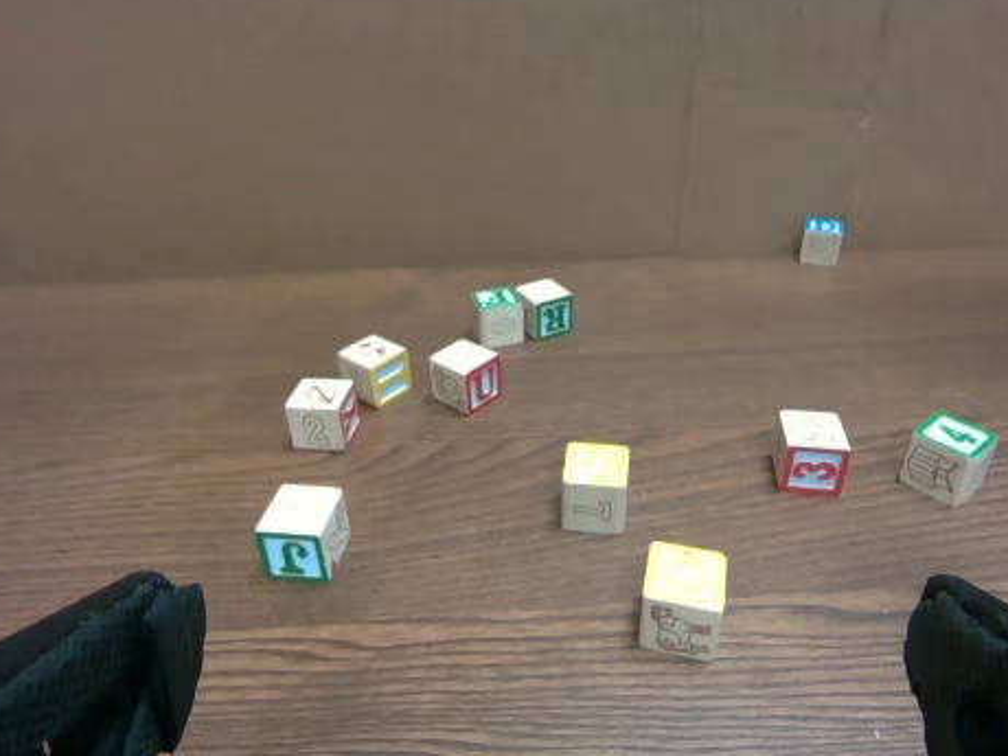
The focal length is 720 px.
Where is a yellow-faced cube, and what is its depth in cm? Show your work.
Pixel: (597, 461)
Opposite edges: (592, 530), (597, 443)
Size in the image = sqrt((597 - 592)^2 + (530 - 443)^2) = 87 px
Real size ≈ 4.1 cm
Distance from the camera = focal length * real size / size in the image = 720 * 4.1 / 87 = 33.9 cm
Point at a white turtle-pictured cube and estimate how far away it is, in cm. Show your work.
Pixel: (465, 364)
Opposite edges: (462, 340), (470, 412)
Size in the image = sqrt((470 - 462)^2 + (412 - 340)^2) = 72 px
Real size ≈ 4.4 cm
Distance from the camera = focal length * real size / size in the image = 720 * 4.4 / 72 = 44.0 cm
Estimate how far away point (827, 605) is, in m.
0.299
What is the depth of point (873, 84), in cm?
56.4
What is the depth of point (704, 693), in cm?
26.5
